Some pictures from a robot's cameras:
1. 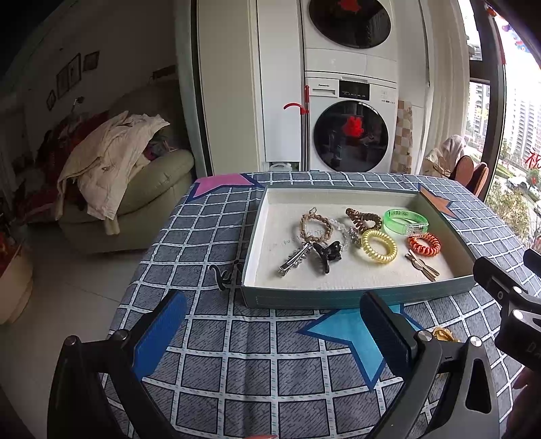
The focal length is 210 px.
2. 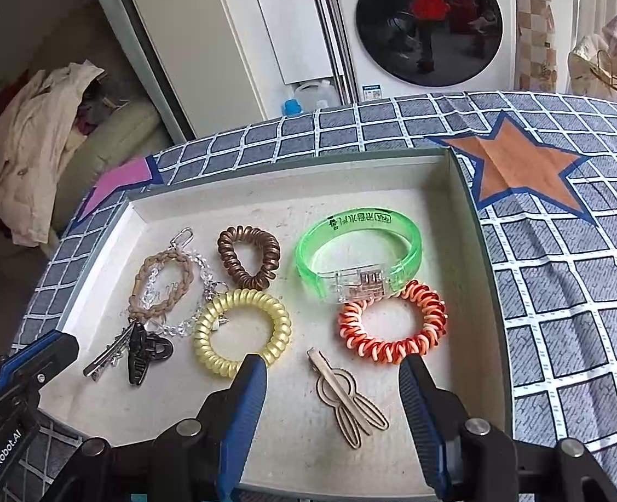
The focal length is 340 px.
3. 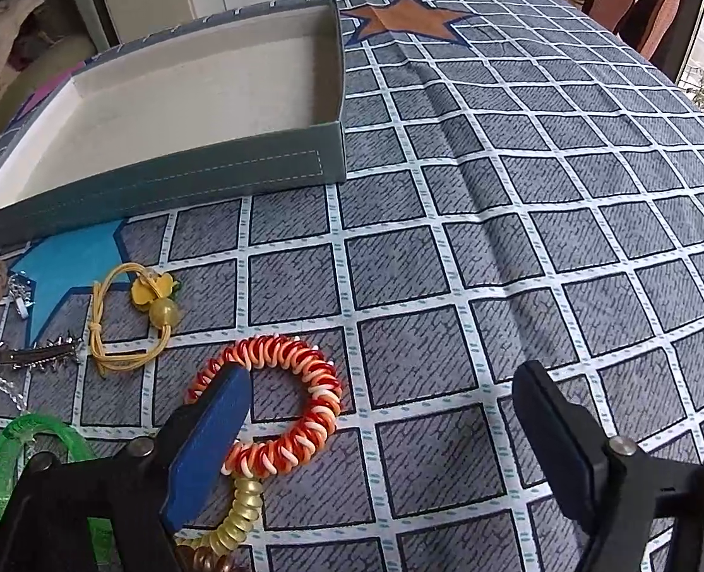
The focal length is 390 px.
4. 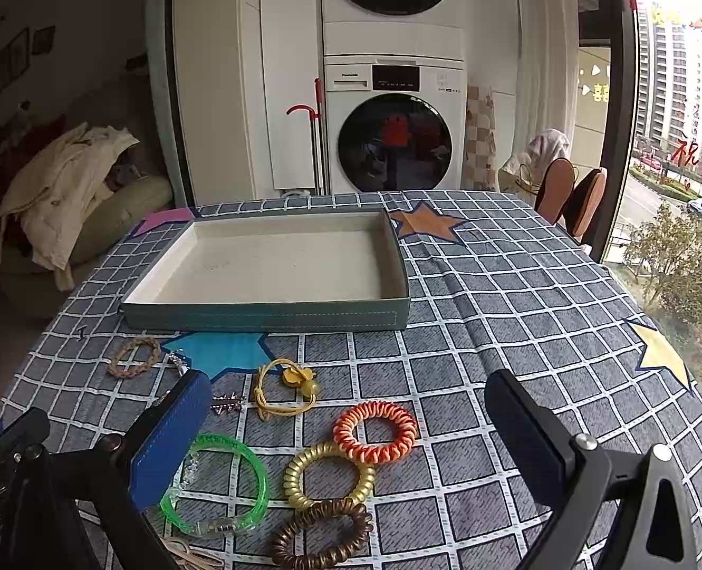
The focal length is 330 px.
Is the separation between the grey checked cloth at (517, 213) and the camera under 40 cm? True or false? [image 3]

true

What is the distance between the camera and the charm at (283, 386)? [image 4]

24.2 cm

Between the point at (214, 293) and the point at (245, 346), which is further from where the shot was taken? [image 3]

the point at (214, 293)

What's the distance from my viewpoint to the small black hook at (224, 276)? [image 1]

23.2 cm

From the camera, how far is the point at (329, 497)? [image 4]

16.9 cm

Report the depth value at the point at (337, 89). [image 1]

97.6 cm

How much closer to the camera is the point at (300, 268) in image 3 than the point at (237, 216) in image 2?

10.9 cm

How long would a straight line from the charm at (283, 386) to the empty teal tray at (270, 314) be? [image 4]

6.7 cm

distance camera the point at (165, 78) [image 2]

89.5 cm

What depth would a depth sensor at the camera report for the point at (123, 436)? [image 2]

16.8 cm

